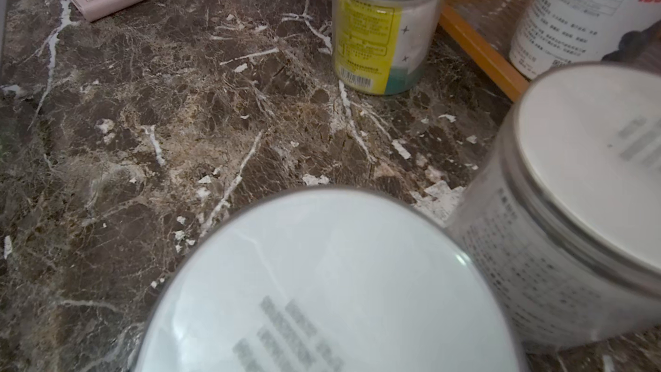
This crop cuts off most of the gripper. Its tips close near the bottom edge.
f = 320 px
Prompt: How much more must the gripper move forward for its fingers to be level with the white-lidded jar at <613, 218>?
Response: Roughly 0.014 m ahead of the tips.

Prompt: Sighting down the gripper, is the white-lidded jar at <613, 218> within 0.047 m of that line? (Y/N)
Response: N

